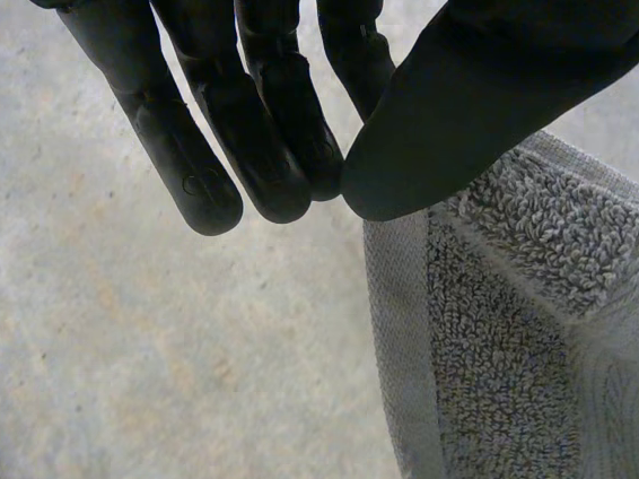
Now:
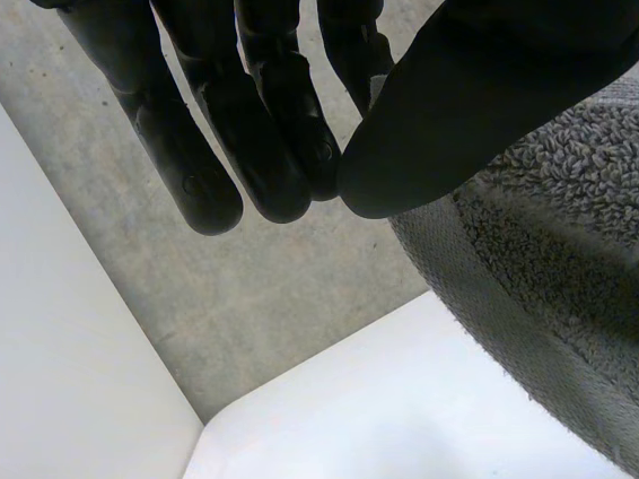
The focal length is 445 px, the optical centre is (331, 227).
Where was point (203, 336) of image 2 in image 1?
out of view
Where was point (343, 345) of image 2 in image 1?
out of view
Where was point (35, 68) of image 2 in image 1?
[13, 377]
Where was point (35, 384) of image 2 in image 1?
out of view
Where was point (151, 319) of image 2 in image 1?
out of view
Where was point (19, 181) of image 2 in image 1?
out of view
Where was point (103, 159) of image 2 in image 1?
[68, 471]
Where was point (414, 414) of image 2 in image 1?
out of view
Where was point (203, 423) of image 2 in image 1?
out of view
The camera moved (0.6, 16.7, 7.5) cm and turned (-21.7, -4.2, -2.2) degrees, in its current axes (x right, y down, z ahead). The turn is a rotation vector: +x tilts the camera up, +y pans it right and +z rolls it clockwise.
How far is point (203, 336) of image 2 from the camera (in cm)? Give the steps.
In image 1: out of view, so can't triangulate
Depth ≈ 66.1 cm
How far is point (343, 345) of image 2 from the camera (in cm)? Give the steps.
In image 1: out of view, so can't triangulate
Depth ≈ 64.6 cm
